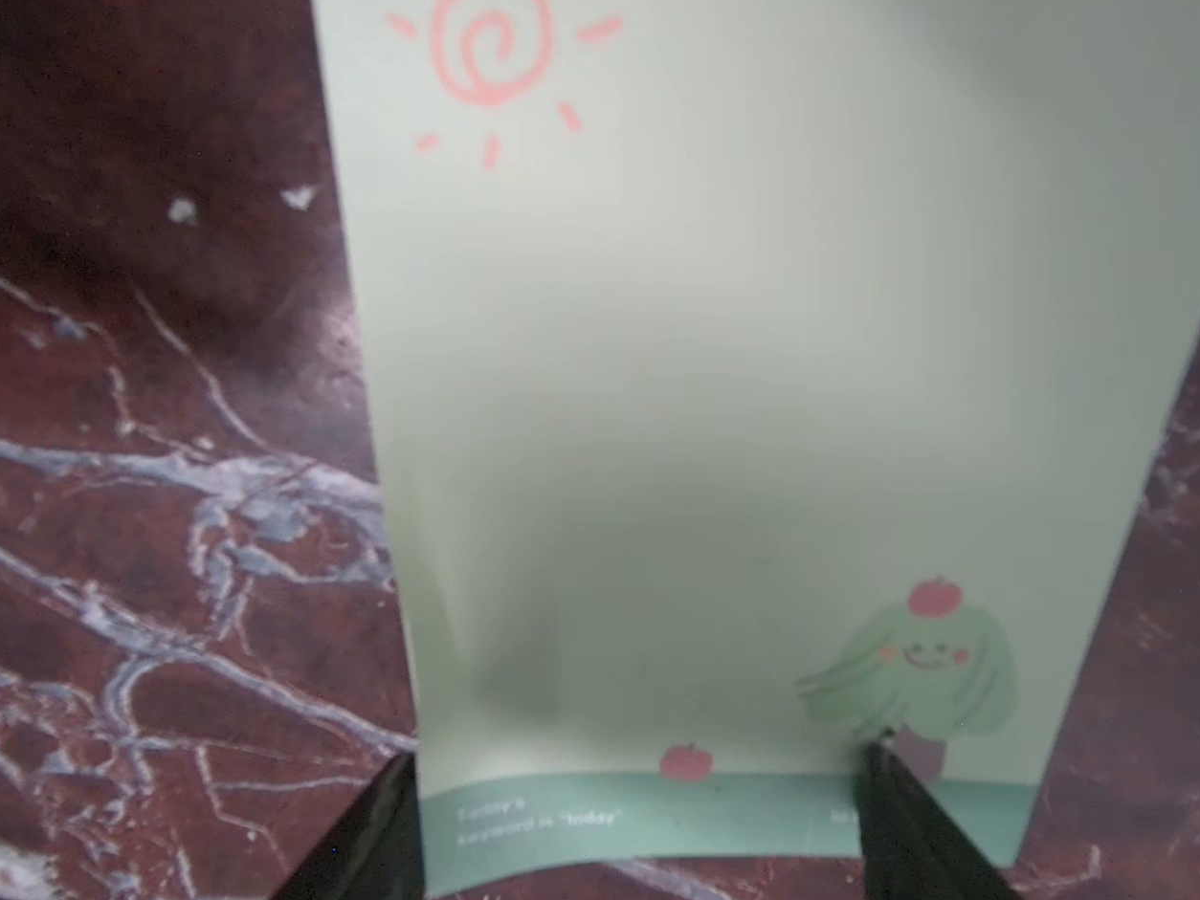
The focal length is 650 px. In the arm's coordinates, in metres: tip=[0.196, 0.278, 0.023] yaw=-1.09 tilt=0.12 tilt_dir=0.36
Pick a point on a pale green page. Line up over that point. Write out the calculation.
Pale green page: at (611, 30)
Spot straight below the gripper: (642, 776)
Error right in the picture: about -0.004 m
Error up in the picture: about 0.091 m
Picture right, in the arm's axes = (cos(yaw), sin(yaw)) = (cos(-1.09), sin(-1.09)) = (0.462, -0.887)
Picture up, in the arm's axes = (-sin(yaw), cos(yaw)) = (0.887, 0.462)
Move = error right * picture right + error up * picture up = -0.004 * (0.462, -0.887) + 0.091 * (0.887, 0.462) = (0.079, 0.046) m
Goal = tip + move = (0.196, 0.278) + (0.079, 0.046) = (0.275, 0.324) m
Length of the move = sqrt(0.079^2 + 0.046^2) = 0.091 m
Lined up already (within 0.02 m)? 0.091 >= 0.02, so no
